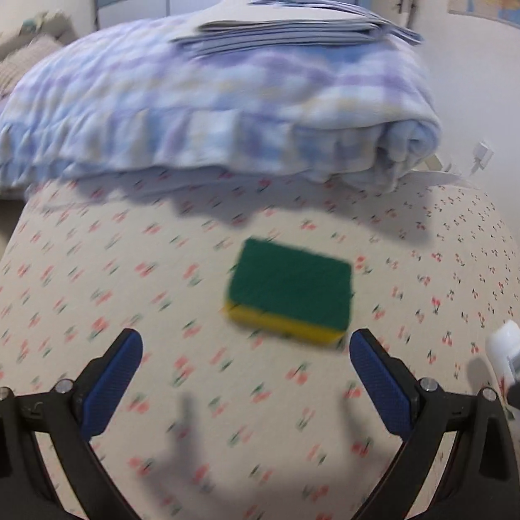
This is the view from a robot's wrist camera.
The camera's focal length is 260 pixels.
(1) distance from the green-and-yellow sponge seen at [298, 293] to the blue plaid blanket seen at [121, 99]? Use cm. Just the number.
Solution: 25.1
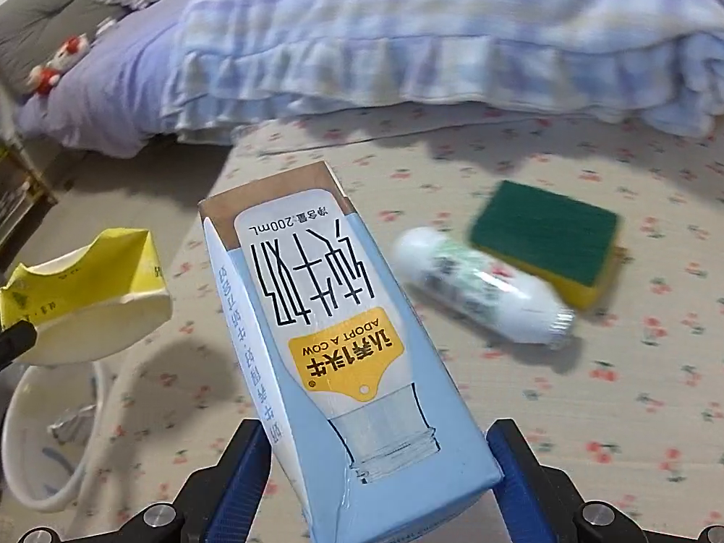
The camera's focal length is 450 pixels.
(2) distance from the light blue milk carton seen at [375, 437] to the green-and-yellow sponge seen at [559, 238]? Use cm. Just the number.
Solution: 19.6
